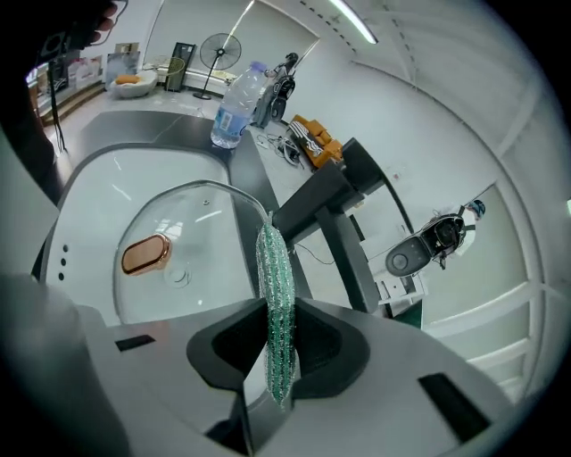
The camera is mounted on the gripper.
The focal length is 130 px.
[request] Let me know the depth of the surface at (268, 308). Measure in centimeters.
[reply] 9.0
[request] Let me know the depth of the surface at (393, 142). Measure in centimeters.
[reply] 161.6
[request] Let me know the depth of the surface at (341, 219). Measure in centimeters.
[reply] 11.3
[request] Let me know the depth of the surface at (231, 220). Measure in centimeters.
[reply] 20.0
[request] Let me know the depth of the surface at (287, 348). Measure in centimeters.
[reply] 8.1
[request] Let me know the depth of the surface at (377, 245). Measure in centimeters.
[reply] 162.3
